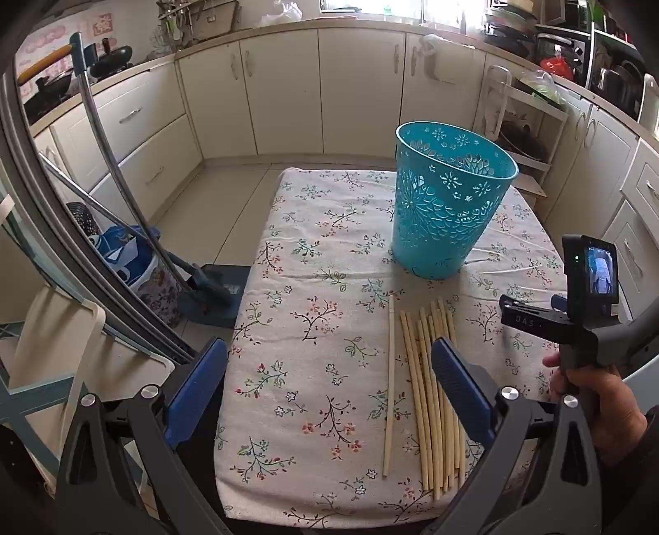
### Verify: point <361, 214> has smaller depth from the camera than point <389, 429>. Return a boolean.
false

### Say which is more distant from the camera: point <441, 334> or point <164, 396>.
point <441, 334>

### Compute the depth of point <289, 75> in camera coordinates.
0.907 meters

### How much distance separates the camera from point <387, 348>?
0.247 meters

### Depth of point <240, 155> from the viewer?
1.291 meters

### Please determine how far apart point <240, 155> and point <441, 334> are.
1.406 meters

